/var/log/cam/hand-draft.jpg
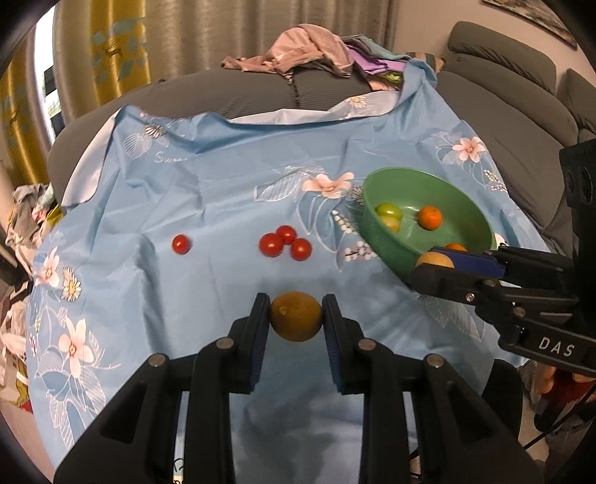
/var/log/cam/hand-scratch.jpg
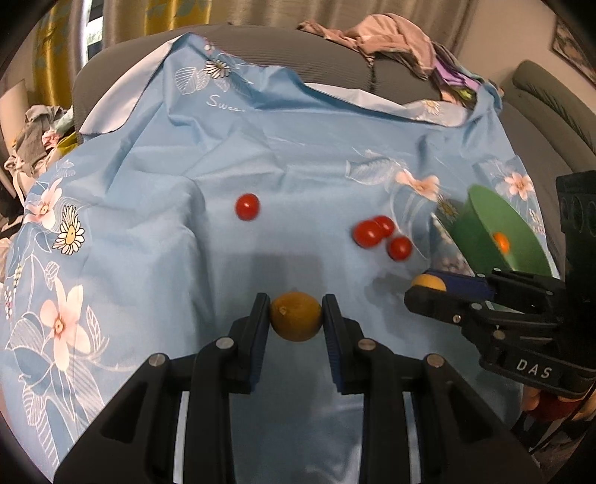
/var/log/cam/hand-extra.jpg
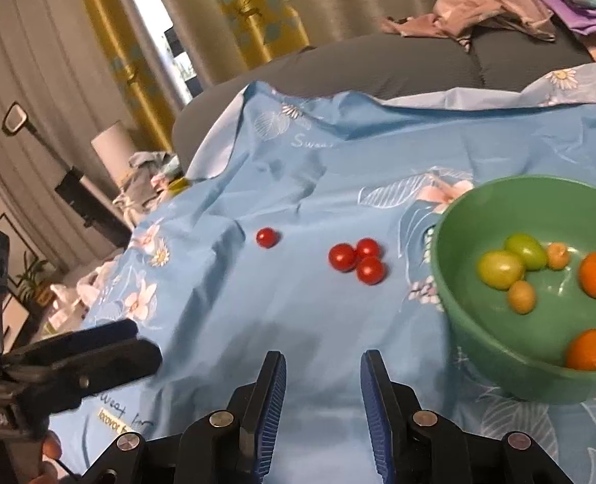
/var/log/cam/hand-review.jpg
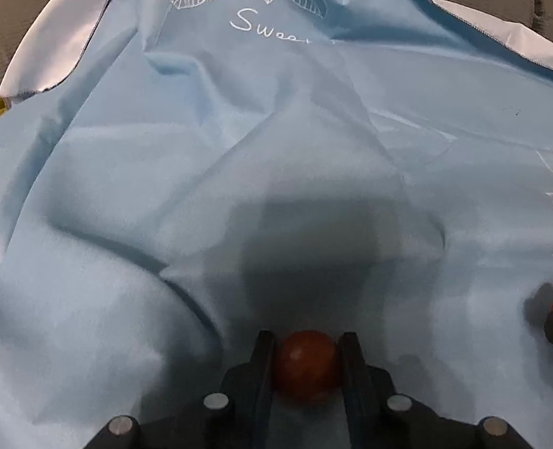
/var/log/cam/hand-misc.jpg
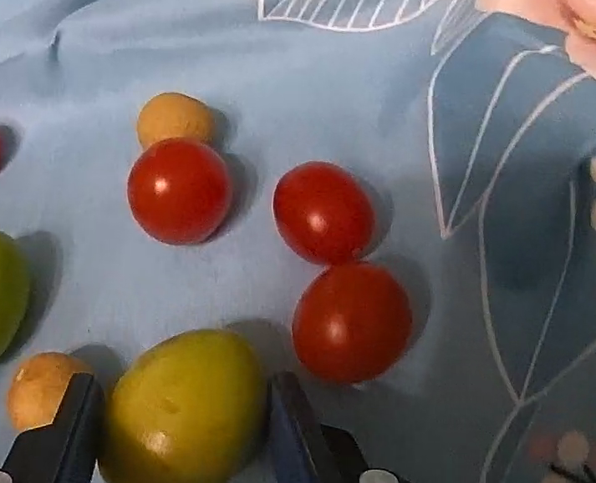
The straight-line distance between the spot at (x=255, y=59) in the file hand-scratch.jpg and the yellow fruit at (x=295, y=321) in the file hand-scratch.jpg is 49.8 centimetres.
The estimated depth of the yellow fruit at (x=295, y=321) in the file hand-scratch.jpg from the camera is 10.3 centimetres.
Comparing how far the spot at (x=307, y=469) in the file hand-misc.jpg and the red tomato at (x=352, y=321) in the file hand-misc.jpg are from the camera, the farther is the red tomato at (x=352, y=321) in the file hand-misc.jpg.
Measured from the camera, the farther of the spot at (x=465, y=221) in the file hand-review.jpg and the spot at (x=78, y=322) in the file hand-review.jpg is the spot at (x=465, y=221) in the file hand-review.jpg.
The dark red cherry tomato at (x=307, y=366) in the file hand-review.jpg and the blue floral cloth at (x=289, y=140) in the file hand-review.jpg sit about 10.2 centimetres from each other.
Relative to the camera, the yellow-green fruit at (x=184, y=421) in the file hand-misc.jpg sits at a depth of 9.8 centimetres.
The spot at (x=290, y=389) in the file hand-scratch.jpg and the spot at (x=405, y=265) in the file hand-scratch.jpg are 17.9 centimetres apart.
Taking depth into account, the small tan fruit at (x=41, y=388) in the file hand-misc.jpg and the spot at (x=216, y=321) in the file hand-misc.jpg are 5.2 centimetres apart.
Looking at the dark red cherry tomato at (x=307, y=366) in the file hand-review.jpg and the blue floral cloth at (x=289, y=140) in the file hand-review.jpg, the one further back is the blue floral cloth.
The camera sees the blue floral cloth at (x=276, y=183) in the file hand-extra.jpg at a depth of 51.2 centimetres.
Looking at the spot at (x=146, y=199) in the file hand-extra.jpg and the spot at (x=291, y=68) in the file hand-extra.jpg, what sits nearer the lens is the spot at (x=291, y=68) in the file hand-extra.jpg.
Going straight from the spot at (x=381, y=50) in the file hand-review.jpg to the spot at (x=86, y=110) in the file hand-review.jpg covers 28.3 centimetres.
